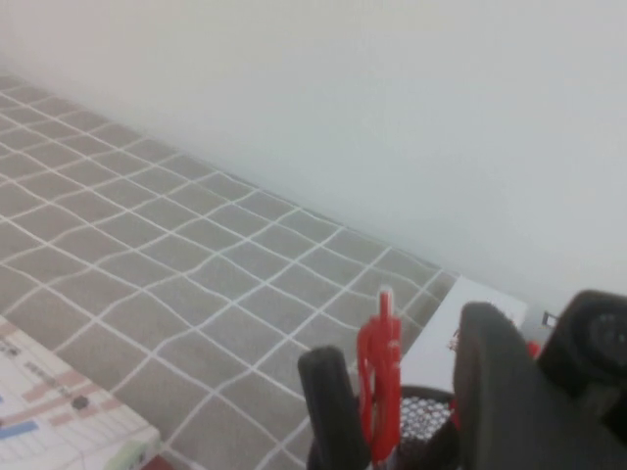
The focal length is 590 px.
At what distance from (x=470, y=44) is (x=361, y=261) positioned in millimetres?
184

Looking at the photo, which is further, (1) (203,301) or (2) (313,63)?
(2) (313,63)

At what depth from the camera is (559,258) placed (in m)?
0.451

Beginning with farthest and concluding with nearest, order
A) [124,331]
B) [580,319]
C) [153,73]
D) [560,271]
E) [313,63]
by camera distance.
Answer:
[153,73] > [313,63] > [560,271] > [124,331] > [580,319]

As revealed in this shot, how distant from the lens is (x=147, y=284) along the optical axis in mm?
419

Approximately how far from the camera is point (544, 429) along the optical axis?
0.071 metres

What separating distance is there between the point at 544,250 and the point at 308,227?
0.194 m

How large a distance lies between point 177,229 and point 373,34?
22.0cm

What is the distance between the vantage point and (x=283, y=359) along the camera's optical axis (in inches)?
14.82

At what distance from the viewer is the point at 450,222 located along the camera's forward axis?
0.490m

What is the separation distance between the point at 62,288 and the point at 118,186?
0.159 meters

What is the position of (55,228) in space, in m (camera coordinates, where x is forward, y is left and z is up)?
(0.462, 0.194, 0.010)

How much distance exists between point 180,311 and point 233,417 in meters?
0.095

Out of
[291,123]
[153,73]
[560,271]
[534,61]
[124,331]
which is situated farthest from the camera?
[153,73]

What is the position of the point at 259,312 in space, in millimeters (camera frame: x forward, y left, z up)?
(411, 32, -50)

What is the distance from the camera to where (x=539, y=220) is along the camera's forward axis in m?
0.448

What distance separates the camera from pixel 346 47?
476mm

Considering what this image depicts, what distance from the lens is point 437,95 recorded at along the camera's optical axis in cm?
45.0

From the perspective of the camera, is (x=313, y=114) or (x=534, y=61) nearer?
(x=534, y=61)

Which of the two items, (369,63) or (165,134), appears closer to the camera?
(369,63)

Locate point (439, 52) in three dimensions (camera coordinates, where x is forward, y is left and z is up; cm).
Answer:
(43.6, -9.8, 13.9)

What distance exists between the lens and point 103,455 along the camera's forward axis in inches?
11.09

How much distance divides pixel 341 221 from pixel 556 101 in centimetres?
21.5
